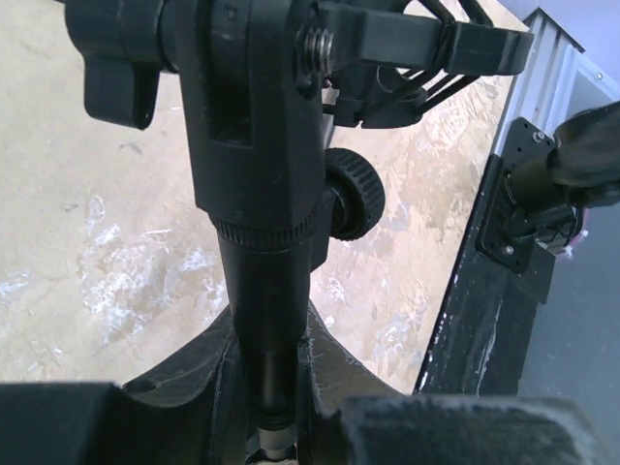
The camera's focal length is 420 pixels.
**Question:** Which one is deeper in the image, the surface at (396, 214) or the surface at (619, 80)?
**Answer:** surface at (619, 80)

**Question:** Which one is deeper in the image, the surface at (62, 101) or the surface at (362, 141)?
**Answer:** surface at (362, 141)

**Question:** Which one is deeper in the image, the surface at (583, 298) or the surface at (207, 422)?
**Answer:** surface at (583, 298)

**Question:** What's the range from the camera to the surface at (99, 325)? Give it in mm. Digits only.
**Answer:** 307

